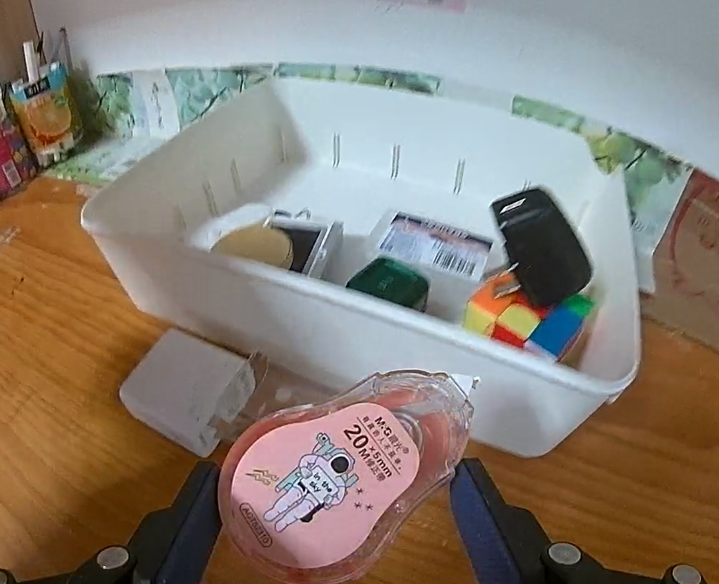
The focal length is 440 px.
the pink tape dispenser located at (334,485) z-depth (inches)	3.9
